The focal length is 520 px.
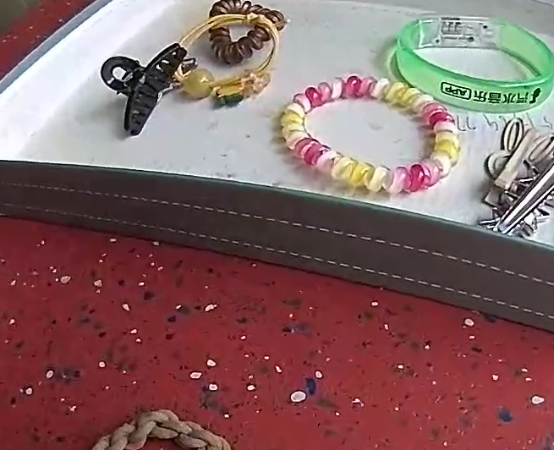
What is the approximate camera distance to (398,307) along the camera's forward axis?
0.500ft

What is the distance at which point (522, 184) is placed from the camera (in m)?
0.169

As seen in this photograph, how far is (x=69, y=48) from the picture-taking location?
269 millimetres

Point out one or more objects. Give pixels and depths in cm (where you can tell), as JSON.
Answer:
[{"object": "grey tray", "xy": [348, 248], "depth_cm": 14.7}, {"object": "braided bracelet", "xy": [137, 435]}]

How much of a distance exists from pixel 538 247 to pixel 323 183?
87 mm

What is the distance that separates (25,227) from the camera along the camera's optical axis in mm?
205

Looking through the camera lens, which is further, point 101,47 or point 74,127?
point 101,47

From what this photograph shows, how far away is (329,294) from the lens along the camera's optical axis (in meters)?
0.159

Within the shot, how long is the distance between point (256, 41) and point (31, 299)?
0.497ft

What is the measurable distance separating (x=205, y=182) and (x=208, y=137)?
7.5cm

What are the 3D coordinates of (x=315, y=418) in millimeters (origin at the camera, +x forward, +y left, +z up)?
(132, -10, -51)

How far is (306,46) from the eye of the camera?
26.2cm

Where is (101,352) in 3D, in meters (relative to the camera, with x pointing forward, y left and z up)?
(0.157, 0.057, -0.038)

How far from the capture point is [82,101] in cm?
26.2

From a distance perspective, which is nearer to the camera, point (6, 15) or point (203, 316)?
point (203, 316)

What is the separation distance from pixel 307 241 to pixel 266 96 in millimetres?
103

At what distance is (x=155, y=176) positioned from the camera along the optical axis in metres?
0.153

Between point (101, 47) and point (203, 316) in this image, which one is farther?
point (101, 47)
